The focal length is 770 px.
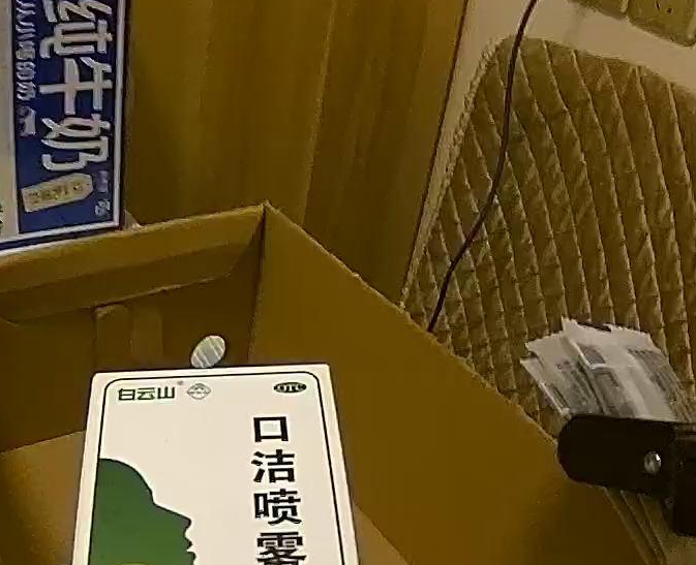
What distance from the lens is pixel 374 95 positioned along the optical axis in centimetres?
89.2

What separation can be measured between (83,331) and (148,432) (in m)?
0.269

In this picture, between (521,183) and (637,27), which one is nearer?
(637,27)

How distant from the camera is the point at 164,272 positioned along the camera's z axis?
0.410m

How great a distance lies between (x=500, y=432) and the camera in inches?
12.67

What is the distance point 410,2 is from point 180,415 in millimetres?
791

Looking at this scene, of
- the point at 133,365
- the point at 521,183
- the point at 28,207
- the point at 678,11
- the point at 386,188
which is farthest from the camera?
the point at 386,188

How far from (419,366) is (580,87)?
1.648ft

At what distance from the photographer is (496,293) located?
854 millimetres

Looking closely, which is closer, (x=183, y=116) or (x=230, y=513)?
(x=230, y=513)

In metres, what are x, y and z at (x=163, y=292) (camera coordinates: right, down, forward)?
(-0.101, 0.005, 0.418)

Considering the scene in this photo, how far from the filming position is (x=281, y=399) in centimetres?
15.8

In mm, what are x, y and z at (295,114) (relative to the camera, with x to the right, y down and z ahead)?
(-54, -185, 832)

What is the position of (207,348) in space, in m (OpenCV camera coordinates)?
(-0.085, 0.040, 0.464)

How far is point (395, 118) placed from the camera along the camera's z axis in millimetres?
933

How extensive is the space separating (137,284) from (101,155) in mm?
237

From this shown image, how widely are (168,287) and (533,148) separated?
0.506 meters

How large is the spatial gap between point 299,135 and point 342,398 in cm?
48.9

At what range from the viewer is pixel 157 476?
139mm

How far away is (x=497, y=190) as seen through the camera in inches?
33.01

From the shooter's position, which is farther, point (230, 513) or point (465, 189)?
point (465, 189)

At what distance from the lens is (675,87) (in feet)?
2.214

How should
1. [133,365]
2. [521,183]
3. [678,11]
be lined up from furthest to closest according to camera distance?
[521,183] → [678,11] → [133,365]
